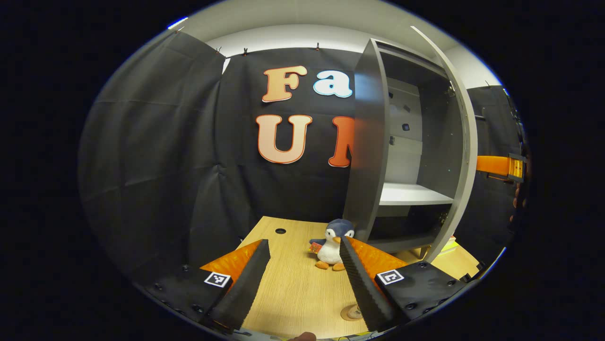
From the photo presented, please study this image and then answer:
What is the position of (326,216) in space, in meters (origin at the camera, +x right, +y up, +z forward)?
(0.155, -0.305, 0.892)

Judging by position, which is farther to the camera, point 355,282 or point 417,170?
point 417,170

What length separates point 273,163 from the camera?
0.88 m

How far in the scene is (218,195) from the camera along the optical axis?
83.0 cm

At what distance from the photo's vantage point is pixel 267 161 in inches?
34.89

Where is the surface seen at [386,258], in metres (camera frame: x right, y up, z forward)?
(0.068, -0.078, 0.088)

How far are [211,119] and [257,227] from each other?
2.580 ft

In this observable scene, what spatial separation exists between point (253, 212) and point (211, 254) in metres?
0.47

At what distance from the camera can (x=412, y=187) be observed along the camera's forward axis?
541 mm

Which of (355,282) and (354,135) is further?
(354,135)

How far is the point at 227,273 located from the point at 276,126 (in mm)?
869

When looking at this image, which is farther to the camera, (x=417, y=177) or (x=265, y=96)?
(x=265, y=96)

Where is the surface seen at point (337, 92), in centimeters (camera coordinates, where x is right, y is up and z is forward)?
(22.2, 55.8, 78.3)

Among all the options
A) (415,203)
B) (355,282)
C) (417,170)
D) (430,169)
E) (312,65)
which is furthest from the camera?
(312,65)

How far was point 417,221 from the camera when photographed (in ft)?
1.79

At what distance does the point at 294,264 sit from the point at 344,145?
0.71m

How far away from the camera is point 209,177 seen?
2.581ft

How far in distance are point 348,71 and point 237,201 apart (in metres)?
1.24

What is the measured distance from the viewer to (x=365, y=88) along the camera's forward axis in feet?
1.51

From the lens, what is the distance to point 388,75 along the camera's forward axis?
1.752 ft

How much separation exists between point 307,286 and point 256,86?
1.21m

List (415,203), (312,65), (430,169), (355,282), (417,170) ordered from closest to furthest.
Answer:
(355,282), (415,203), (430,169), (417,170), (312,65)

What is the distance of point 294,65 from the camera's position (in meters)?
0.78
